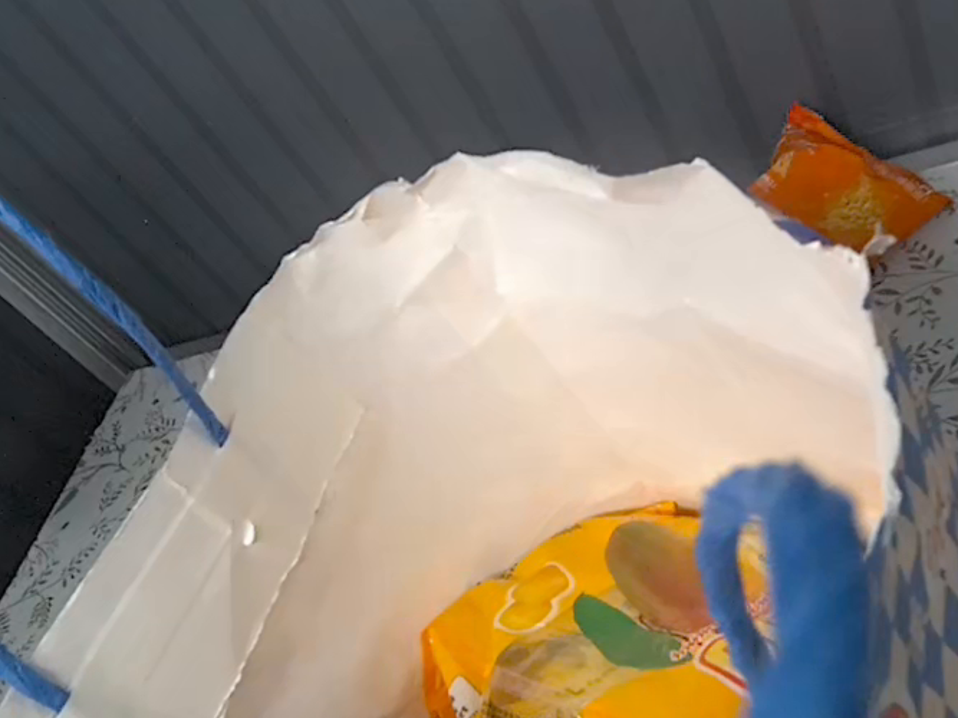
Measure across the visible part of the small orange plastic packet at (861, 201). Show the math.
Real size ≈ 9.4 cm
Edge pixels: (776, 149), (912, 232)
Size in the image = √((912 - 776)² + (232 - 149)²) = 159 px
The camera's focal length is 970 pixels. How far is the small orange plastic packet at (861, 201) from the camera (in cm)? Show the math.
Depth = focal length × real size / size in the image = 970 × 9.4 / 159 = 57.3 cm
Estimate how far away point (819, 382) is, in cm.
24.9
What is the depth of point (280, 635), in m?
0.28
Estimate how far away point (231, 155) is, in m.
0.76
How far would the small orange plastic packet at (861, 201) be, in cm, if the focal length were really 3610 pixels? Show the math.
Depth = focal length × real size / size in the image = 3610 × 9.4 / 159 = 213.4 cm
